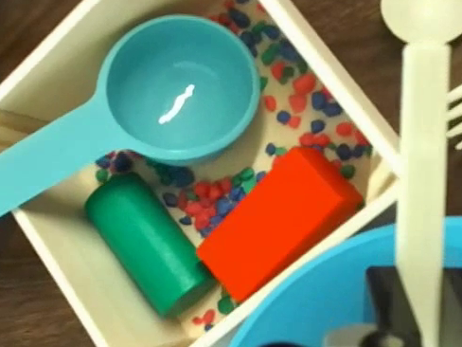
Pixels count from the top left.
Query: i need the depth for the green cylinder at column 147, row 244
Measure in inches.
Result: approx. 11.3 in
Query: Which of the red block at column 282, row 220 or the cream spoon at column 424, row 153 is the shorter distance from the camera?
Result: the cream spoon
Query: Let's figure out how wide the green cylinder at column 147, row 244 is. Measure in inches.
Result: approx. 1.1 in
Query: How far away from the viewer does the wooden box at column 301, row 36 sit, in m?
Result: approx. 0.233 m
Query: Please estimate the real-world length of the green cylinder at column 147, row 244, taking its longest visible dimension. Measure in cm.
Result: approx. 6.4 cm
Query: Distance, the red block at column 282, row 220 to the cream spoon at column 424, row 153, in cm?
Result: approx. 10.6 cm
